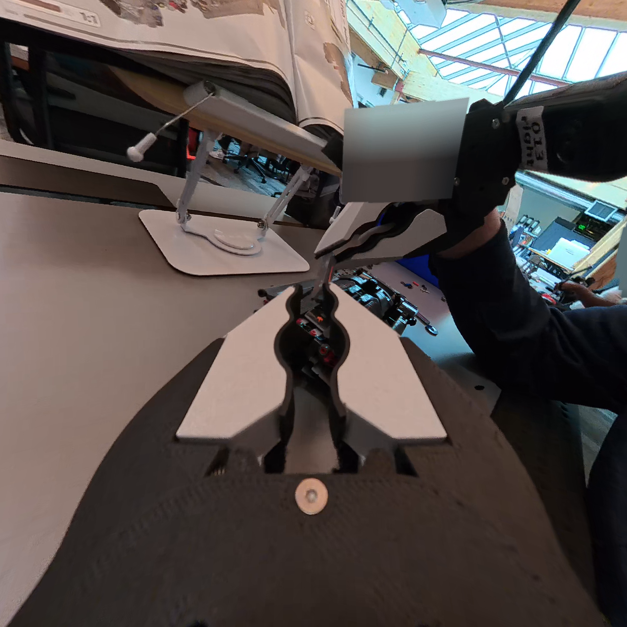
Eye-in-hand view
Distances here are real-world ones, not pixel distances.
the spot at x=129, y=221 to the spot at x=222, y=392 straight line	377 mm.
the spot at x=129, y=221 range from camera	347 mm.
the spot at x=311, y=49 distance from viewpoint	317 mm.
